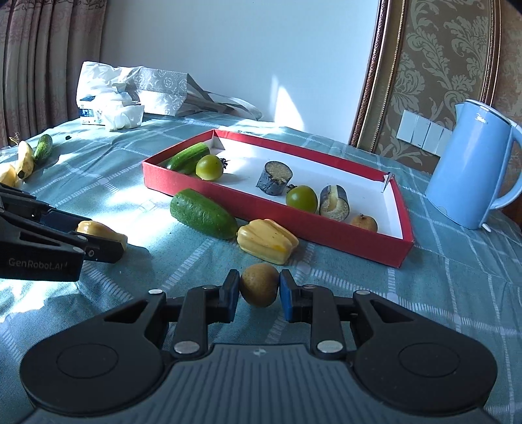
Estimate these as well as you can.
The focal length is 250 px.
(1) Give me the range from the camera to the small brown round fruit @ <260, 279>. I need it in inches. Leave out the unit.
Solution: 5.2
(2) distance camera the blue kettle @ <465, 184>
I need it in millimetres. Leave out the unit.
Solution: 325
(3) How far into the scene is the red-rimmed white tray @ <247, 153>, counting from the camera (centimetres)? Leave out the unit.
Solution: 40.5
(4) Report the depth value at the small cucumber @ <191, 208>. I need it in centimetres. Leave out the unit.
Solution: 21.8
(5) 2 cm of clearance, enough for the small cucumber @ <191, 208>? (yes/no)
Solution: No.
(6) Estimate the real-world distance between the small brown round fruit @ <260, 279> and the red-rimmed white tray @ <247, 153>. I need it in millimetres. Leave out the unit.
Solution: 308
